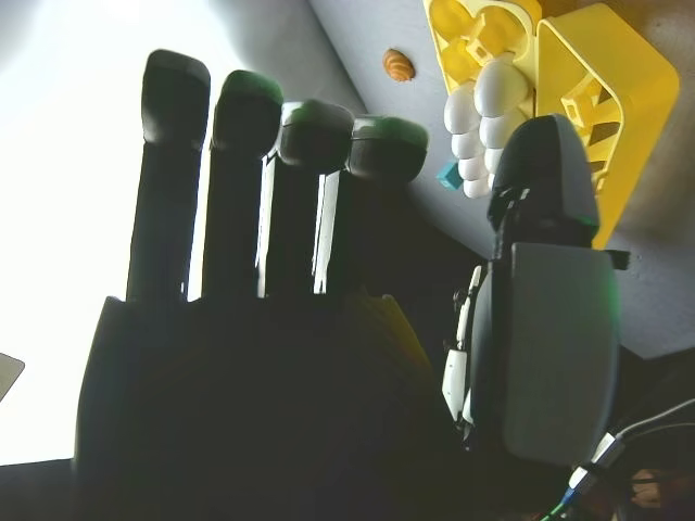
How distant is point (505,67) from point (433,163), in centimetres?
~31 centimeters
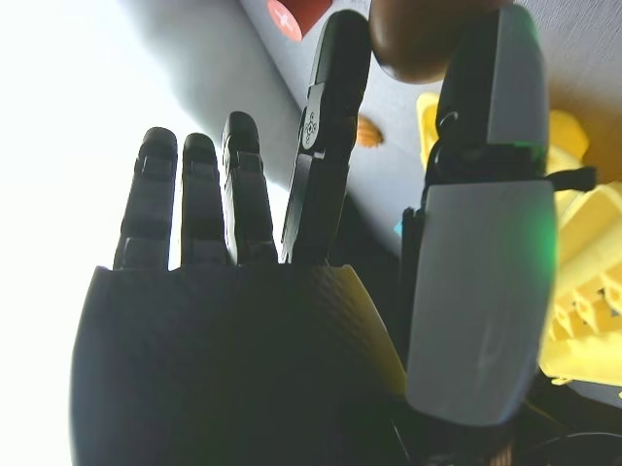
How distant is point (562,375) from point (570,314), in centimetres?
~8 centimeters
